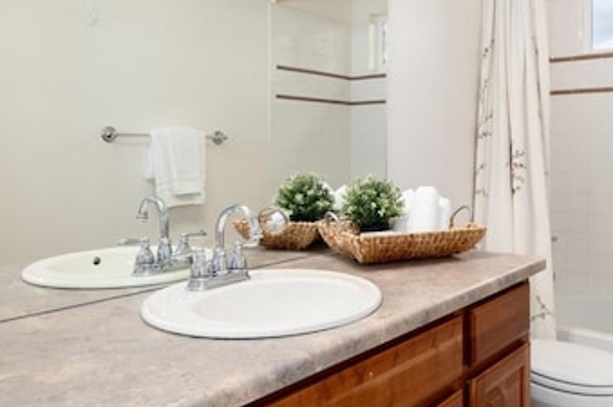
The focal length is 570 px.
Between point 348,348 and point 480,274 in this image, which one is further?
point 480,274

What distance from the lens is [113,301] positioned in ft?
4.04

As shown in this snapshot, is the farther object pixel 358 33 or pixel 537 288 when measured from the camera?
pixel 537 288

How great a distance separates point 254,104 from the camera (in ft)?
5.20

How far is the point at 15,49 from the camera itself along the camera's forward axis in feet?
3.78

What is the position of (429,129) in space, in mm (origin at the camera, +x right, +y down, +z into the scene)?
(506, -303, 2266)

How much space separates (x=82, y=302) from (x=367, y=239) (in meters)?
0.67

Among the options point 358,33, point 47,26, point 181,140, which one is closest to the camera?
point 47,26

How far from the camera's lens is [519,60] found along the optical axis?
7.70 feet

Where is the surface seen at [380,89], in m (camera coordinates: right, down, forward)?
(0.27, -0.41, 2.03)

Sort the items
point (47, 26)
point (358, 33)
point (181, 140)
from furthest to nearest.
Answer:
1. point (358, 33)
2. point (181, 140)
3. point (47, 26)

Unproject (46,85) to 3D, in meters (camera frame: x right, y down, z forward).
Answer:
(-0.51, -0.24, 1.20)

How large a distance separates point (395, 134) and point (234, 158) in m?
0.77

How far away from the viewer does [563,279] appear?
3100 mm

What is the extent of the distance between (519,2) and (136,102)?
1.77 m

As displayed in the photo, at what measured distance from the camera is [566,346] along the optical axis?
2.10m

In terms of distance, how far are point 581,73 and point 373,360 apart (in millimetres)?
2594

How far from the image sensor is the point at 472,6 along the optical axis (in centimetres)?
244

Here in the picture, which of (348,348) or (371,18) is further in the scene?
(371,18)

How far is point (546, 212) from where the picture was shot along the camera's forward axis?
2362 mm

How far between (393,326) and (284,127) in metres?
0.81

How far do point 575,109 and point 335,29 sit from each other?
1.85 m

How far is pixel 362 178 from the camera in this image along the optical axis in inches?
72.1
